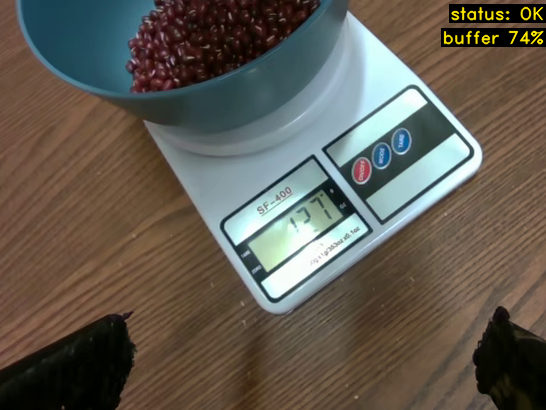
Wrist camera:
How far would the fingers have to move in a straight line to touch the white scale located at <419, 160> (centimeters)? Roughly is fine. About 14 cm.
